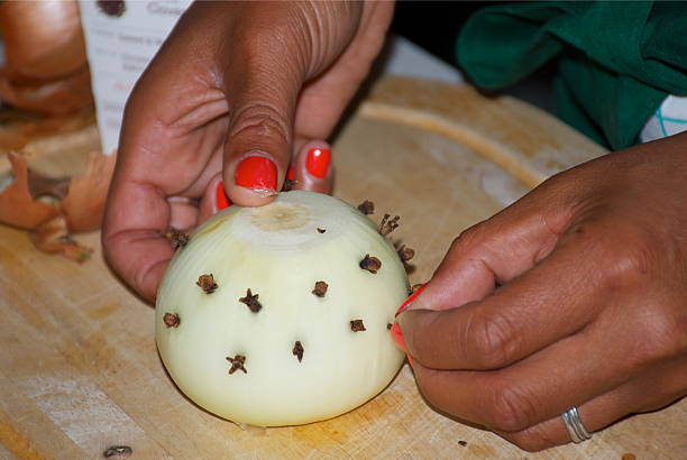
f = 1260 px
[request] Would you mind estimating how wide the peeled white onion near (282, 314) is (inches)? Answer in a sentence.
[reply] The true width of the peeled white onion near (282, 314) is 3.1 in.
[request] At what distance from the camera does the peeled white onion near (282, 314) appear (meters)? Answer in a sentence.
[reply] The peeled white onion near (282, 314) lies at roughly 0.374 m from the camera.
